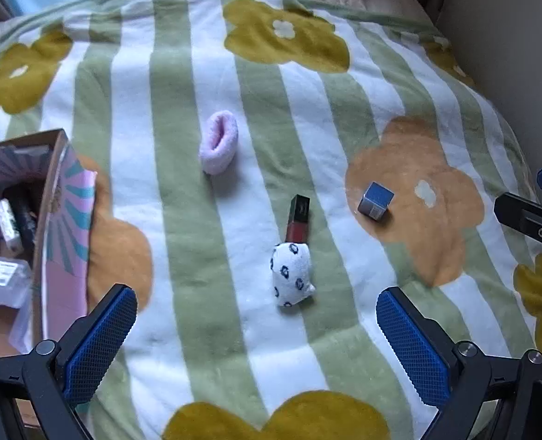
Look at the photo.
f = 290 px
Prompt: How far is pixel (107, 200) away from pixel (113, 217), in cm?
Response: 2.9 cm.

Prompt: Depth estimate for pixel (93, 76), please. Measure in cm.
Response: 39.0 cm.

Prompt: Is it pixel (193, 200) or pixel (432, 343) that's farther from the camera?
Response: Pixel (193, 200).

